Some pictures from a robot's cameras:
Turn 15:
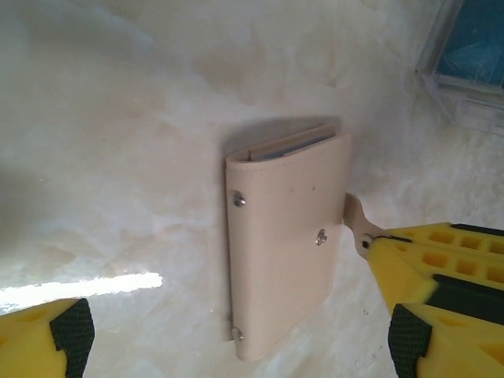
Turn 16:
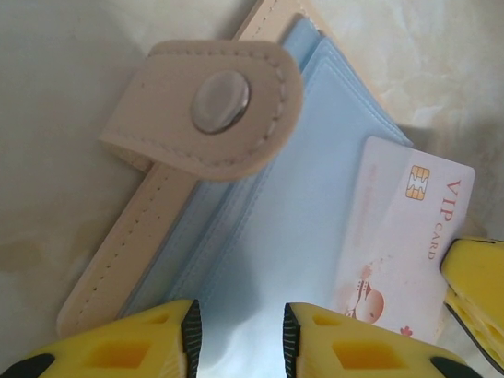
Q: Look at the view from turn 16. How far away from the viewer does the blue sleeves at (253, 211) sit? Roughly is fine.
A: 98 millimeters.
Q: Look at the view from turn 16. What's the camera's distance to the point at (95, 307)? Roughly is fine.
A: 83 millimeters.
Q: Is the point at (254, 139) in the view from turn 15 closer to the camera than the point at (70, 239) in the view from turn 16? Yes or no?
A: No.
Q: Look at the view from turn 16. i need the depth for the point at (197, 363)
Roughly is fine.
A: 93 millimeters.
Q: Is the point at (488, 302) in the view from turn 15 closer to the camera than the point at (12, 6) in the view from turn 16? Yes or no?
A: No.
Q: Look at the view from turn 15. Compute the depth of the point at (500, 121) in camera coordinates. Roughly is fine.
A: 266 millimeters.
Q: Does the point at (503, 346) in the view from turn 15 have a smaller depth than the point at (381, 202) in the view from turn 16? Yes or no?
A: Yes.
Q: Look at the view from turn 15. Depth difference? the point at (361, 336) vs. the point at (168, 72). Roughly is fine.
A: 190 millimeters.
